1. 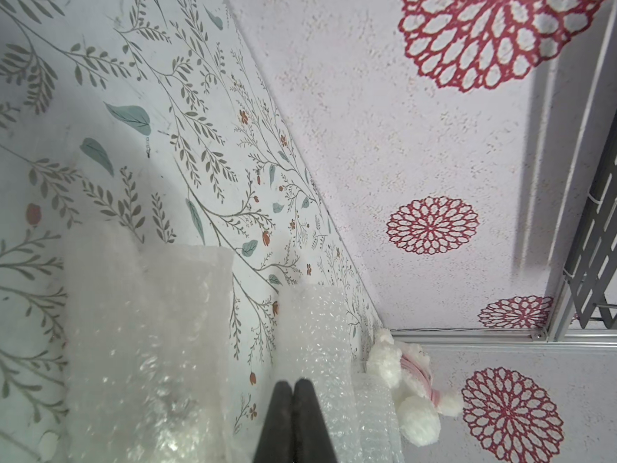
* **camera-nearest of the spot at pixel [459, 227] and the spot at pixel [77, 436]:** The spot at pixel [77, 436]
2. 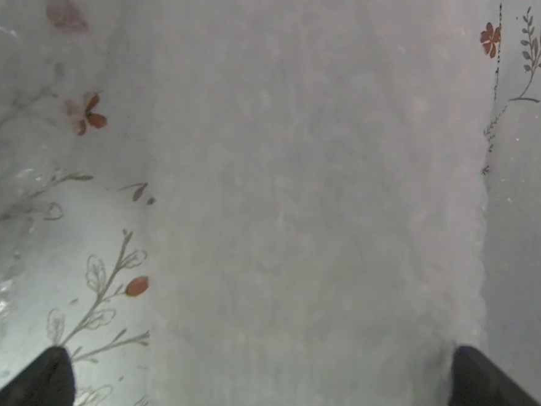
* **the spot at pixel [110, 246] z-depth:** 12.9 centimeters
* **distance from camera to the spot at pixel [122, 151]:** 12.4 centimeters
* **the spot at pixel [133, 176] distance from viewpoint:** 12.8 centimeters
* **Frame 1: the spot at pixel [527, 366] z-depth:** 81.0 centimeters
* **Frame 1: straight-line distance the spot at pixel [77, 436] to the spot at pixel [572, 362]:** 103.6 centimeters
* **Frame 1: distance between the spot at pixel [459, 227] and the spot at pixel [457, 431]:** 54.9 centimeters
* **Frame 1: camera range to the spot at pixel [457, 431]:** 78.7 centimeters
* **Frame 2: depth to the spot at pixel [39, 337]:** 12.6 centimeters
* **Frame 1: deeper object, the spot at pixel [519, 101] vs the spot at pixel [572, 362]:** The spot at pixel [572, 362]
